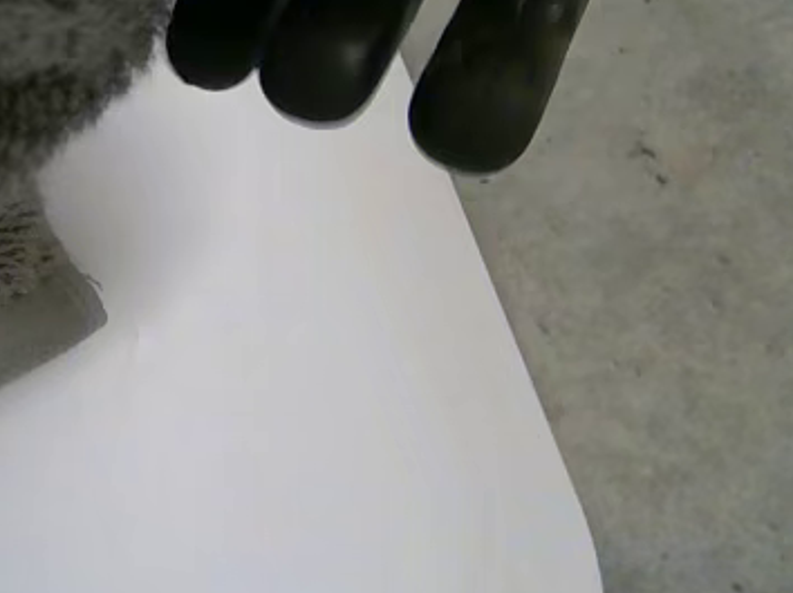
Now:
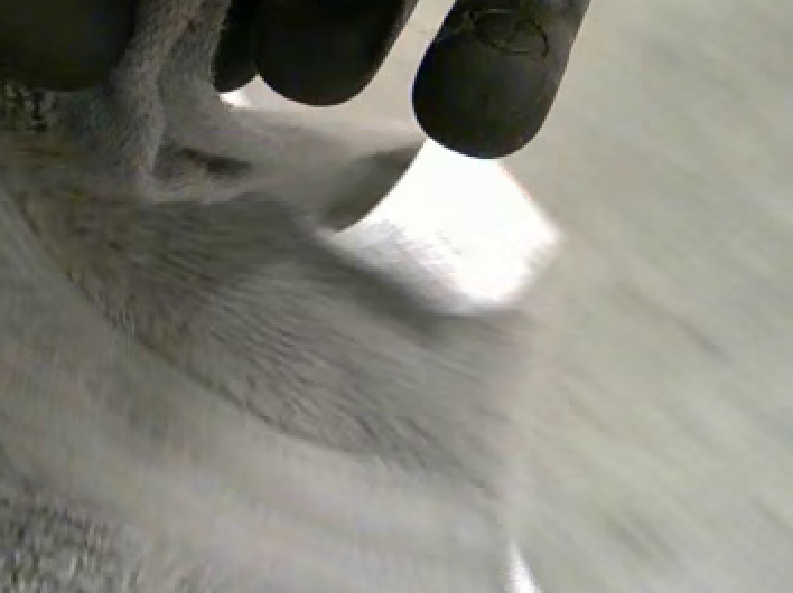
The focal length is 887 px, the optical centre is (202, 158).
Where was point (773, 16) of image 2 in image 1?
out of view
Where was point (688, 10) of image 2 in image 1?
out of view
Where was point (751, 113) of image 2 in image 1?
out of view
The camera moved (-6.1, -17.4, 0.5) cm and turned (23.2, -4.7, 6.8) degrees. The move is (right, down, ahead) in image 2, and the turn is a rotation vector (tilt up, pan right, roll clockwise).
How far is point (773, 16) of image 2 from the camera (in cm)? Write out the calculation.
Same point in image 1: out of view, so can't triangulate
Estimated depth: about 52.3 cm
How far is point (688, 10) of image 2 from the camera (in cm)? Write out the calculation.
Same point in image 1: out of view, so can't triangulate
Estimated depth: about 54.8 cm
